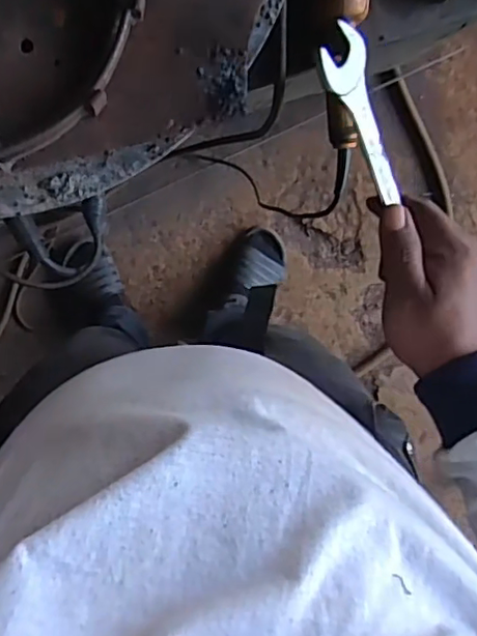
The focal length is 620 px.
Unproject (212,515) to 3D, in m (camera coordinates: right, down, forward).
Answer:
(-0.010, 0.072, 0.229)

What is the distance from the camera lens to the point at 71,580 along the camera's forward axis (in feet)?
0.665

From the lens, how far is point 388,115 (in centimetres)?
119.3

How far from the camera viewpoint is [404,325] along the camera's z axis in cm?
38.3

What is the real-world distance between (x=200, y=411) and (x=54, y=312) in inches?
38.95

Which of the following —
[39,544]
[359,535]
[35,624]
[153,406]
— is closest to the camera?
[35,624]

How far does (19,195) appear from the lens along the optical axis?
0.383 m

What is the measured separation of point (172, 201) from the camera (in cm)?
119.0

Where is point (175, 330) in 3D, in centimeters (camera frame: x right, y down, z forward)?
(-12.7, 2.5, 124.6)

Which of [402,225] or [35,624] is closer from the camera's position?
[35,624]

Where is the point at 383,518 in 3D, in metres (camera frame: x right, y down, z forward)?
(0.056, 0.078, 0.248)

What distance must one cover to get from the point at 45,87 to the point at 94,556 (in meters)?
0.274

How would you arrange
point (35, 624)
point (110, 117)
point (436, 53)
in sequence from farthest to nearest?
point (436, 53) > point (110, 117) > point (35, 624)

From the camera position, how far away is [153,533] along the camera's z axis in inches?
8.62

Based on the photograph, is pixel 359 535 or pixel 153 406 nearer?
pixel 359 535

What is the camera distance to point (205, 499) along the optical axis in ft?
0.759

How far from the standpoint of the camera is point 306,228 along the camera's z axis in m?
1.226

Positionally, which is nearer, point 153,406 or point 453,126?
point 153,406

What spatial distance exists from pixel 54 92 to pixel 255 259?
0.843m

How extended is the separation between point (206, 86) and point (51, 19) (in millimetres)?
100

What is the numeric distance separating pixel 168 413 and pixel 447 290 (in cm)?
19.5

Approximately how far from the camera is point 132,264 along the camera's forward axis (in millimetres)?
1206

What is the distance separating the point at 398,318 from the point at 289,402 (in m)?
0.125
